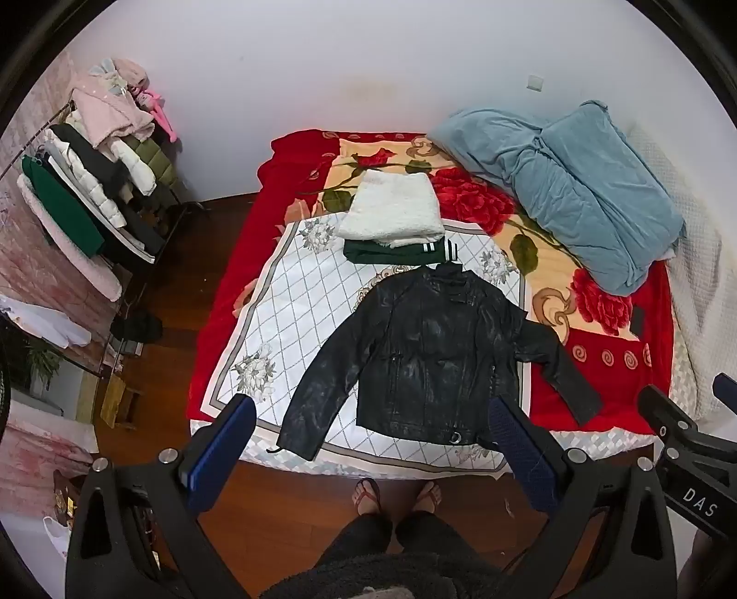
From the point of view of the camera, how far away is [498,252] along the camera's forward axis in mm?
989

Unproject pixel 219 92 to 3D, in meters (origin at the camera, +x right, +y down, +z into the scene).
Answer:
(-0.916, -1.321, 1.130)

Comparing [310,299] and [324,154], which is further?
[324,154]

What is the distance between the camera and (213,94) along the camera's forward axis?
112.7 centimetres

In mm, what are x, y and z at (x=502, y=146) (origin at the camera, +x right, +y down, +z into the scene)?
(564, -717, 976)

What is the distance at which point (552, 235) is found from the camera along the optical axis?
102.7 cm

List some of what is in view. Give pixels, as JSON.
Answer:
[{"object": "bed", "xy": [612, 409]}]

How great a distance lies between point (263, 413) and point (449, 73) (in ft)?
5.675

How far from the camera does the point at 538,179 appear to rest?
95.2 cm

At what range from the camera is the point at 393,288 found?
3.015ft

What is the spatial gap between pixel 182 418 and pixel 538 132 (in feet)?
7.539

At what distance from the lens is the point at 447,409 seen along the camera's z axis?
0.722 meters

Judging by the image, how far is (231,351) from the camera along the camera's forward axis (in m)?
0.841

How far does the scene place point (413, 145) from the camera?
1.340 meters

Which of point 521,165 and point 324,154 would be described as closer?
point 521,165

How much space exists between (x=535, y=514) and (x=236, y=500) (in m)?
1.466

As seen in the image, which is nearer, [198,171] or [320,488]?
[320,488]

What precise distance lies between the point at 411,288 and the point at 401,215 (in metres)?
0.240
